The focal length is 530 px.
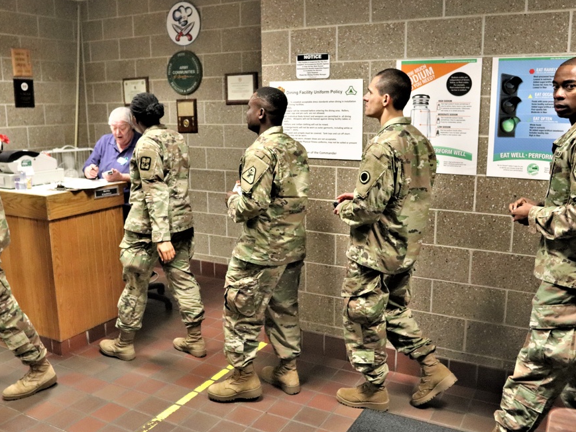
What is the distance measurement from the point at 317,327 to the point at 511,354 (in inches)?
46.7

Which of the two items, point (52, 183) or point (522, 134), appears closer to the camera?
point (522, 134)

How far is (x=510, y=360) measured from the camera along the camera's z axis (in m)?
2.86

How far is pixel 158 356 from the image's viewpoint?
3.47 metres

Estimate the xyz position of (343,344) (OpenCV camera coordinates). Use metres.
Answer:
(0.36, 0.82, 3.34)

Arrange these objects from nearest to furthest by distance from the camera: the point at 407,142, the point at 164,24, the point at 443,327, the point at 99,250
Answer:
the point at 407,142 → the point at 443,327 → the point at 99,250 → the point at 164,24

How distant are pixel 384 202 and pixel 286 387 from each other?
124 centimetres

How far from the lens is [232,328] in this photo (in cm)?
284

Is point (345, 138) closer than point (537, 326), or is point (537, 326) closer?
point (537, 326)

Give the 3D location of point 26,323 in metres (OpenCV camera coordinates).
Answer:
(-1.40, 0.58, 2.84)

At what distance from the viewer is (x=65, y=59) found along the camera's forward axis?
217 inches

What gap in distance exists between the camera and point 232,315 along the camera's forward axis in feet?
9.31

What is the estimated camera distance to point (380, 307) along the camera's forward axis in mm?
2611

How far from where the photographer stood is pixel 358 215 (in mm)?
2484

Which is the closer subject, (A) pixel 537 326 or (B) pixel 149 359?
(A) pixel 537 326

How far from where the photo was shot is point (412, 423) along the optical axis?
2.65 m

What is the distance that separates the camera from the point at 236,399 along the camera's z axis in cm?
289

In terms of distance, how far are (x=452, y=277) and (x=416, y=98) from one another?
40.5 inches

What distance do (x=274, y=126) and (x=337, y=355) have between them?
156 cm

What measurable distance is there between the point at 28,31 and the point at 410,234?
4498 mm

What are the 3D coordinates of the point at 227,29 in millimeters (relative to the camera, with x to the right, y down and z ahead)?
(-541, -1658, 4670)

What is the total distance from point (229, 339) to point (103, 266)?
133cm

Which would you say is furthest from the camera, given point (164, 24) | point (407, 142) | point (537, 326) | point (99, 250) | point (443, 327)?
point (164, 24)
